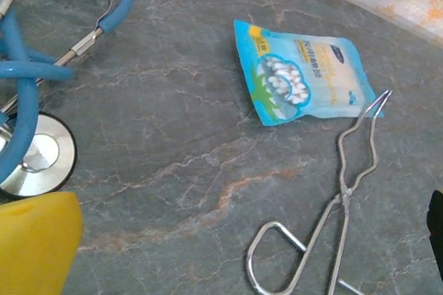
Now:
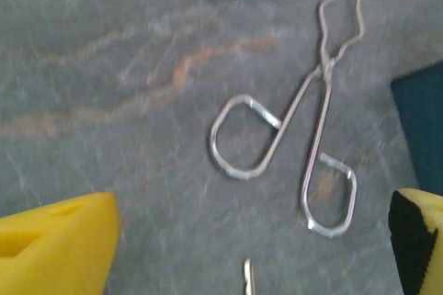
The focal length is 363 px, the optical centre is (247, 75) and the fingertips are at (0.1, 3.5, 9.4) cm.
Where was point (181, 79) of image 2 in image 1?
[225, 204]
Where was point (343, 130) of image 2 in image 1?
[359, 257]
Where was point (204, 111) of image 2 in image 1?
[242, 234]
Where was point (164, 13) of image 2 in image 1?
[214, 145]
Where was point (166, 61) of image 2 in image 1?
[214, 187]
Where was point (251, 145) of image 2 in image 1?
[280, 268]
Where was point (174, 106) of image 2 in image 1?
[218, 228]
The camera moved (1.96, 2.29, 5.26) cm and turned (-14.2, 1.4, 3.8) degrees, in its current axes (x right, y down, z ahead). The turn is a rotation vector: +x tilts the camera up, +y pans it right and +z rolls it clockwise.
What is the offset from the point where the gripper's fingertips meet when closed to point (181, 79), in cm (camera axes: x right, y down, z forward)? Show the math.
Same point in image 1: (225, 204)
Lens distortion: small
Corrected for the turn = (225, 204) rotated by (14.2, -1.4, -3.8) degrees = (223, 111)
Disparity in x = 223 - 181 = 42 px
Pixels from centre = 223 - 247 = -24 px
Depth = (focal length * move right - pixels from centre * move ahead) / disparity = (363 * 1.96 - (-24) * 5.26) / 42 = (711.48 - (-126.24)) / 42 = 837.72 / 42 = 19.9 cm
Right of the camera = (x - centre x) * depth / focal length = (181 - 247) * 19.9 / 363 = -3.6 cm
Down from the camera = (y - centre y) * depth / focal length = (79 - 75) * 19.9 / 363 = 0.2 cm
Offset = (right, down, depth) - fingertips = (-3.6, 0.2, 19.9) - (0.1, 3.5, 9.4) = (-3.7, -3.3, 10.5) cm
Between the fingers? no
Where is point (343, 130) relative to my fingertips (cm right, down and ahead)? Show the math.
Same point in image 1: (359, 257)
Lens distortion: small
Corrected for the turn = (359, 257) rotated by (14.2, -1.4, -3.8) degrees = (348, 148)
Disparity in y = 148 - 130 = 18 px
Pixels from centre = 148 - 75 = 73 px
Depth = (focal length * move down - pixels from centre * move ahead) / disparity = (363 * 2.29 - 73 * 5.26) / 18 = (831.27 - 383.98) / 18 = 447.29 / 18 = 24.8 cm
Right of the camera = (x - centre x) * depth / focal length = (343 - 247) * 24.8 / 363 = 6.6 cm
Down from the camera = (y - centre y) * depth / focal length = (130 - 75) * 24.8 / 363 = 3.8 cm
Offset = (right, down, depth) - fingertips = (6.6, 3.8, 24.8) - (0.1, 3.5, 9.4) = (6.5, 0.3, 15.4) cm
Between the fingers? no
